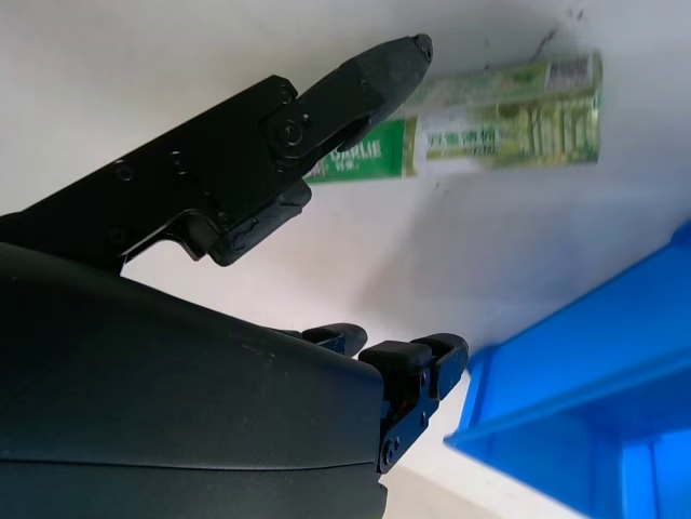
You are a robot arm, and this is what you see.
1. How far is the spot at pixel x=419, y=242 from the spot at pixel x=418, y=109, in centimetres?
I'd say 10.2 centimetres.
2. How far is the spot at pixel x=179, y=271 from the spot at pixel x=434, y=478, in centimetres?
I'd say 42.5 centimetres.
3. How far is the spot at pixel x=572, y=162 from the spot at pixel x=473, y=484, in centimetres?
I'd say 48.4 centimetres.
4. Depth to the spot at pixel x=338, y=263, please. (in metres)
I'd say 0.311 metres.
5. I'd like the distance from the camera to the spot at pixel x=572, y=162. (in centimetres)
Somewhere near 16.9 centimetres.
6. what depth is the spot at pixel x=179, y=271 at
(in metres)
Roughly 0.402 metres from the viewpoint.
